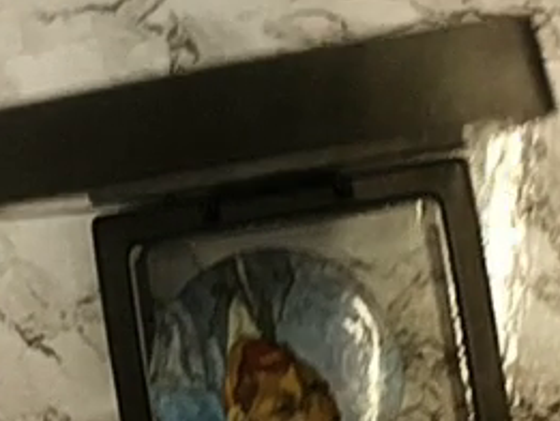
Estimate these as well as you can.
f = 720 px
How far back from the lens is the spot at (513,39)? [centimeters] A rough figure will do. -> Around 6 centimeters
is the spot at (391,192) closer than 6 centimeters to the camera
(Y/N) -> N
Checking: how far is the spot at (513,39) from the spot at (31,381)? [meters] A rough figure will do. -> Around 0.12 meters
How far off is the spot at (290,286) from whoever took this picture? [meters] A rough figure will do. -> Around 0.12 meters
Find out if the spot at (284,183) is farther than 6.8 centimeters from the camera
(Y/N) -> Y
